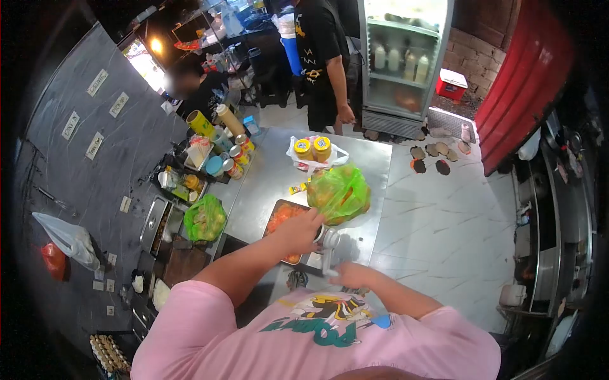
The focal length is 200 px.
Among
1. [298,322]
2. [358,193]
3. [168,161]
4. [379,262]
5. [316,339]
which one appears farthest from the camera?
[379,262]

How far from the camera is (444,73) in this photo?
185.7 centimetres

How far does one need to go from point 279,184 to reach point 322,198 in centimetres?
31.0

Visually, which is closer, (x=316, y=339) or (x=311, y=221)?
(x=316, y=339)

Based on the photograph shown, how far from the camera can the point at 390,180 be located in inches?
64.28

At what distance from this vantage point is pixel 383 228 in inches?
57.98

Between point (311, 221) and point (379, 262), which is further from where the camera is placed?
point (379, 262)

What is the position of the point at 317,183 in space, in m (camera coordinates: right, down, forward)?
(0.022, -0.023, 0.771)

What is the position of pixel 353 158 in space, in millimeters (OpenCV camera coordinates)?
(186, -138, 849)

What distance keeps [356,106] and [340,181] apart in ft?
3.79

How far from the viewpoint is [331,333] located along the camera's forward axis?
9.55 inches

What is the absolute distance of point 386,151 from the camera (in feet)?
2.86

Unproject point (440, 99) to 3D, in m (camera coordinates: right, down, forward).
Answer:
(1.697, -1.183, 1.947)

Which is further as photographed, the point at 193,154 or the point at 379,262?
the point at 379,262

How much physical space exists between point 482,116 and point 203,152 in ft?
8.10

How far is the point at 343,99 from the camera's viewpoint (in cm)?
92.6

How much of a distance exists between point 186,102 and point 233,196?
3.813 ft

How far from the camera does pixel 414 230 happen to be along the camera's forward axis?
54.39 inches

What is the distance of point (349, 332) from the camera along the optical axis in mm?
245

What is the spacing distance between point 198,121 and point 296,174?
23.34 inches

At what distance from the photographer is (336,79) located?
0.83 metres

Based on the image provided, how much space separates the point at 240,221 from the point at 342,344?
79.5 centimetres

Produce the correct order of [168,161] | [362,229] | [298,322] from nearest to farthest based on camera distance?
[298,322]
[362,229]
[168,161]
